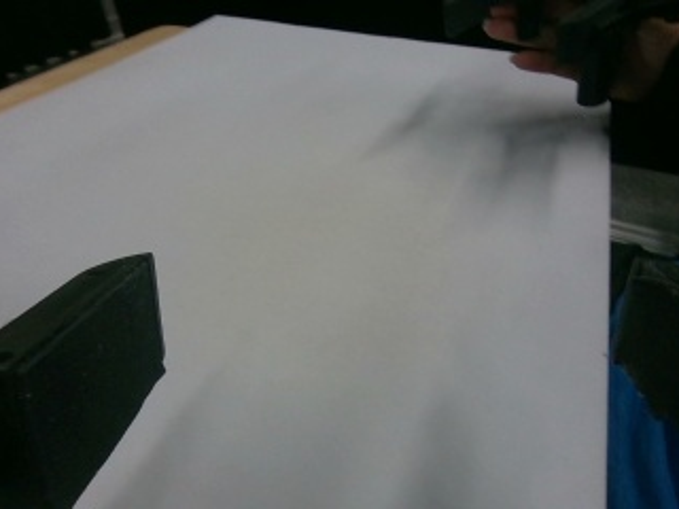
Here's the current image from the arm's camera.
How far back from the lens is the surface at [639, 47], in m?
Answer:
about 0.342 meters
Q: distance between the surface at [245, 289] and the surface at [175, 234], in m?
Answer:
about 0.069 meters
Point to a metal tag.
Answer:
I don't see any metal tag in this image.
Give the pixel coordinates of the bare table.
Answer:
[340, 264]
